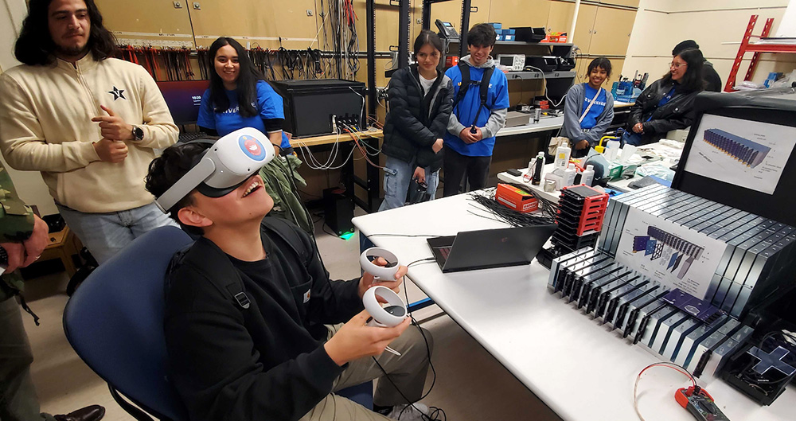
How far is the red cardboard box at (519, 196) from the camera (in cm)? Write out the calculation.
Opposite edges: (495, 190), (538, 209)
Real size ≈ 22.3 cm
Apparent size = √((538 − 495)² + (209 − 190)²) = 47 px
Focal length ≈ 370 px
Depth = focal length × real size ÷ apparent size = 370 × 22.3 ÷ 47 = 175.6 cm
